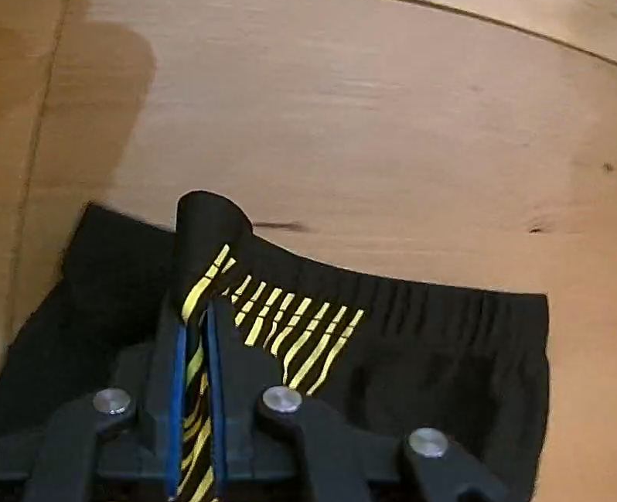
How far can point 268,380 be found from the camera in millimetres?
91

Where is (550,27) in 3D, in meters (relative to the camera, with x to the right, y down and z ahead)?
(0.206, -0.164, 0.317)

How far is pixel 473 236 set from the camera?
250 mm

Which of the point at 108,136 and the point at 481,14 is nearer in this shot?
the point at 108,136

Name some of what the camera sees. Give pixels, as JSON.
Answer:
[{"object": "shorts", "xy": [427, 363]}]

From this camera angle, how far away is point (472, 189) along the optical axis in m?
0.26

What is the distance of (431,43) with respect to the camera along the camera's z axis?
0.27 m

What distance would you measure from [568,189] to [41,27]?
1.071 feet

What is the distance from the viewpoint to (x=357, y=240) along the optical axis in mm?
229

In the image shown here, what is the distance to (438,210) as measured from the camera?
0.25 metres

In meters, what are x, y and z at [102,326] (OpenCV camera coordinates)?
(-0.074, 0.029, 0.162)

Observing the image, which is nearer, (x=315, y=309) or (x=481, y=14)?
(x=315, y=309)

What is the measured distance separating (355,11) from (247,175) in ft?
0.43

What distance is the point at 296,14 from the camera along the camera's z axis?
24.4cm

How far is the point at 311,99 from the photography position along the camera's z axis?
0.772 ft

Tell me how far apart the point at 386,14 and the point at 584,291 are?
0.703ft

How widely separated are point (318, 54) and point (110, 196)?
13.5 centimetres
